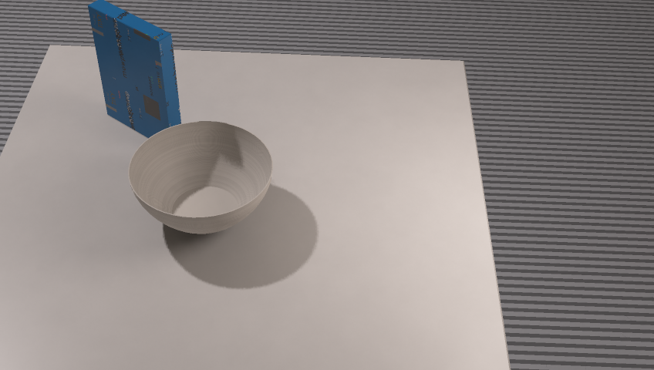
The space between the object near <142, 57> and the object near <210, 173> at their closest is 0.04 meters.
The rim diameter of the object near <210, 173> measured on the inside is 0.17 meters.
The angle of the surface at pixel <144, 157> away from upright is 18 deg.
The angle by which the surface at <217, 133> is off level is 72 deg.
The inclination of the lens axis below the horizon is 43 deg.
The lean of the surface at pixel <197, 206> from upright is 90 deg.
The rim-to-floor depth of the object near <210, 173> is 0.07 meters.
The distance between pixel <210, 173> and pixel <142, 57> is 0.17 meters.
